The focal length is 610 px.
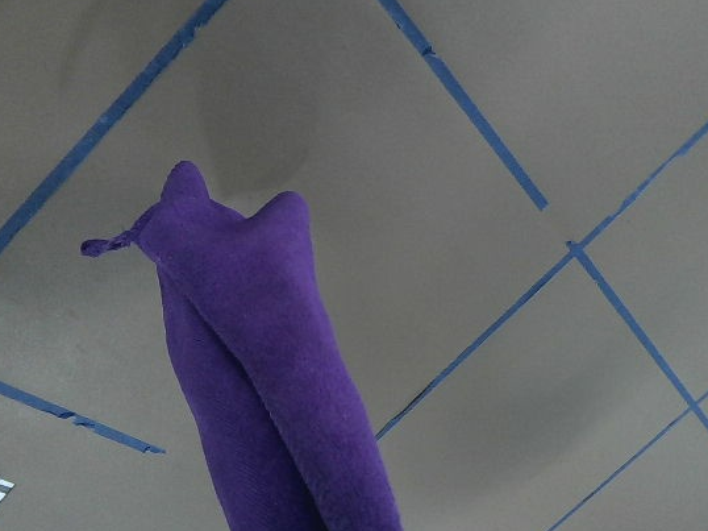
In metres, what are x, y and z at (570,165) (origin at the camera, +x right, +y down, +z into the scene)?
(0.194, -0.089, 0.549)

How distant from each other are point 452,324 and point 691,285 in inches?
12.41

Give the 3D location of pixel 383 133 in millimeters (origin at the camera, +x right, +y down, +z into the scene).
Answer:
(23, -100, 468)

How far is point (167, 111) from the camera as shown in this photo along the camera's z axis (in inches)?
15.94

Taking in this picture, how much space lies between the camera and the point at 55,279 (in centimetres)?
43.1

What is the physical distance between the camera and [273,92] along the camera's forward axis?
0.423m

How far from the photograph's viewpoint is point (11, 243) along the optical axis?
0.408m

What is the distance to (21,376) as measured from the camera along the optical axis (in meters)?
0.457

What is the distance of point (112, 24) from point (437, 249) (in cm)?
30.6

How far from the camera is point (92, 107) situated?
388 millimetres

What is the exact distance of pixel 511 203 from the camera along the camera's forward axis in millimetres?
546

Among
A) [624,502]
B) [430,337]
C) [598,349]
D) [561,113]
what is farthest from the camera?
[624,502]

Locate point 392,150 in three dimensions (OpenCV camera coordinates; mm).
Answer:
(30, -89, 478)

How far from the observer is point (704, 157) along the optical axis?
60.7 cm

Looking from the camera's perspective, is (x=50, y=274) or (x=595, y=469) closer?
(x=50, y=274)

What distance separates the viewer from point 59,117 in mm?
384

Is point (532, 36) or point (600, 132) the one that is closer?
point (532, 36)

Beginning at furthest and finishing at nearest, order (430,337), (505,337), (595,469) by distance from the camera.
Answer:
(595,469), (505,337), (430,337)

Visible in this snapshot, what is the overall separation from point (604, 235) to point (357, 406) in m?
0.442

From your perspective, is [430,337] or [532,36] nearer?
[532,36]

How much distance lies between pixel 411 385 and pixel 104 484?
0.975 feet

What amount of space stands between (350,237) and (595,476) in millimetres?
572

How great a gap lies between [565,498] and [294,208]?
0.715 m
